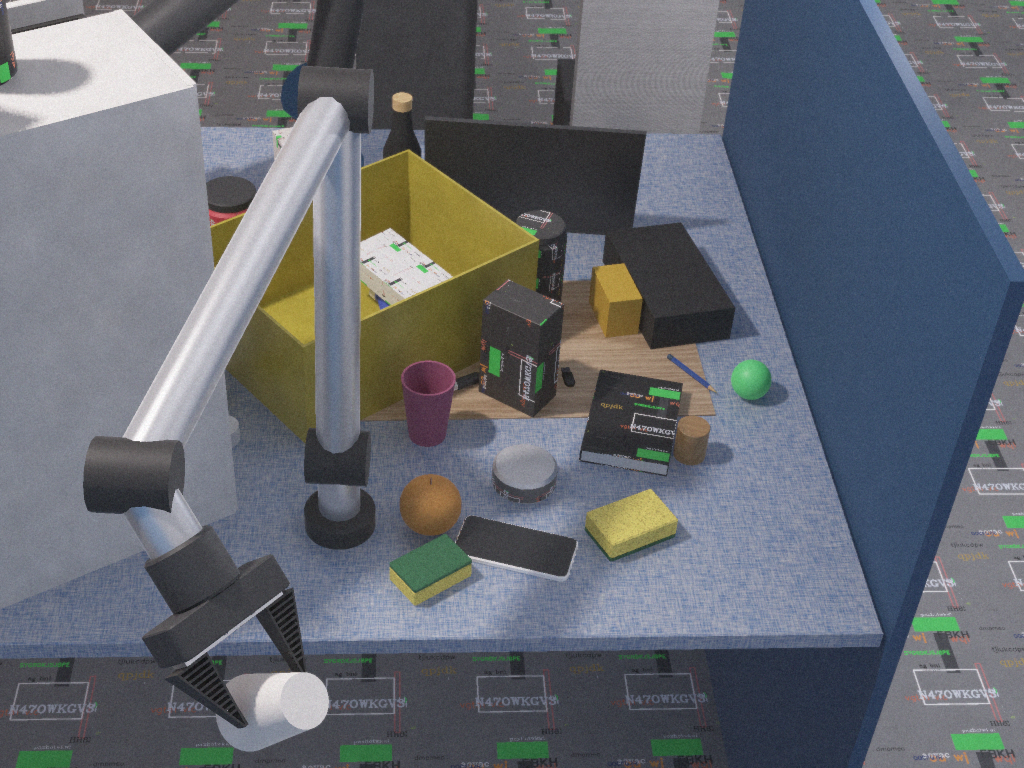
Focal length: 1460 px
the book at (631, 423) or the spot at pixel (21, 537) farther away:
book at (631, 423)
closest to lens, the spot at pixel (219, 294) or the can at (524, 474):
spot at pixel (219, 294)
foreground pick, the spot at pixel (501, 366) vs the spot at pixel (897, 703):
spot at pixel (501, 366)
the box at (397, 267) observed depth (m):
2.11
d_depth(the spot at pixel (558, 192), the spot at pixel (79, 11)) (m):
0.66
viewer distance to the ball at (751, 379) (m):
2.04
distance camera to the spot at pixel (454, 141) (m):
2.24
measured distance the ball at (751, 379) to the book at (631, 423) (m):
0.19
